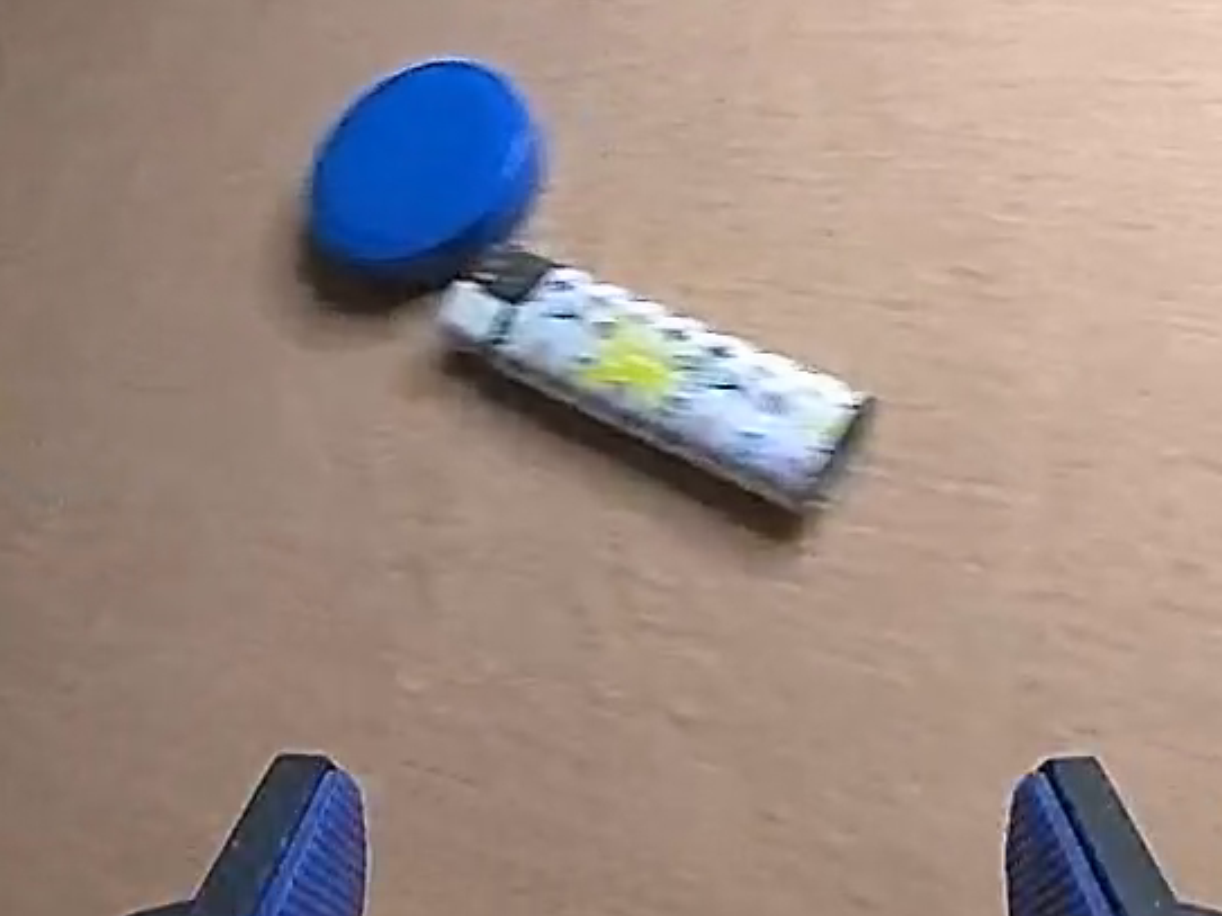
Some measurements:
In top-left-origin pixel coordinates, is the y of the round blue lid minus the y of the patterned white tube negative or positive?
Negative.
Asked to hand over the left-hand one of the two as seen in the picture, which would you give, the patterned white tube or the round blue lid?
The round blue lid.
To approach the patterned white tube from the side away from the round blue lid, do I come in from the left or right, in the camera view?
Right.
